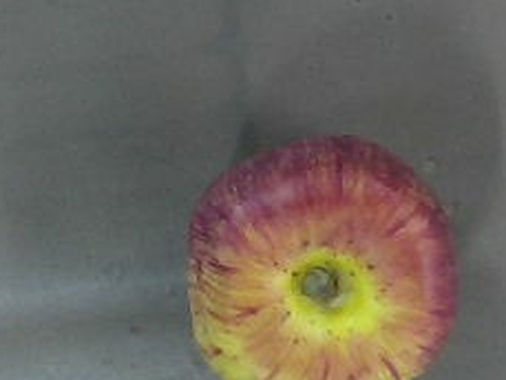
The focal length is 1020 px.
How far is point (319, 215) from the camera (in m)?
0.24
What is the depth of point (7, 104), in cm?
29.6
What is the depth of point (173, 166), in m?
0.29
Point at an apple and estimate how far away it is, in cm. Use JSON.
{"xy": [319, 237], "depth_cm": 23.7}
